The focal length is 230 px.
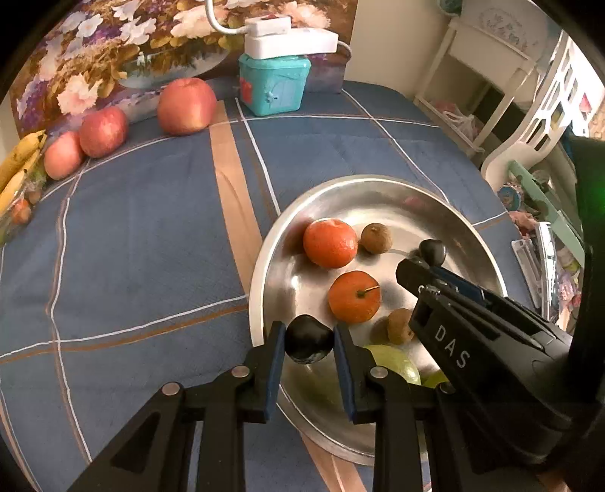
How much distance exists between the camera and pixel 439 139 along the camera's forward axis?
0.320 meters

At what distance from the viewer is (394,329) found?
5.79 inches

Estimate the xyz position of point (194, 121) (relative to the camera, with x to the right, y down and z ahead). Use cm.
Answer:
(-12.3, -16.1, 20.0)

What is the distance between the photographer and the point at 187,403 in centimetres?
6.1

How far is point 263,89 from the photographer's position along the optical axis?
215 mm

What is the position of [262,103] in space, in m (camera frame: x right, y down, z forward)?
(-0.054, -0.202, 0.235)

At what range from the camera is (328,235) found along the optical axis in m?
0.153

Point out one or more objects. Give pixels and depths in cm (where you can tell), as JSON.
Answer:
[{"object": "teal box", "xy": [273, 84], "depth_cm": 21.2}, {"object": "flower painting", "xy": [113, 49]}, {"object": "round metal bowl", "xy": [264, 265], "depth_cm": 13.6}, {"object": "dark plum", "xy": [309, 339], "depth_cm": 10.7}]

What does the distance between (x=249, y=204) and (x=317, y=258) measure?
7.5cm

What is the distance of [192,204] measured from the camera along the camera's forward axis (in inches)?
6.88

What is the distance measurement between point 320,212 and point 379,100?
343 mm

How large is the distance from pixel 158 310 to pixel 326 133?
0.255 metres

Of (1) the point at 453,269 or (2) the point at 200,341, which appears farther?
(1) the point at 453,269

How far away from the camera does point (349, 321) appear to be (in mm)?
147

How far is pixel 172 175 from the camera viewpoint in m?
0.184

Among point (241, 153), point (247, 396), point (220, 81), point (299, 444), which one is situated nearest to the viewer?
point (247, 396)

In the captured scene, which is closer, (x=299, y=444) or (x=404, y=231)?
(x=299, y=444)

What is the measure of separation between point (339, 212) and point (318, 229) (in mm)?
40
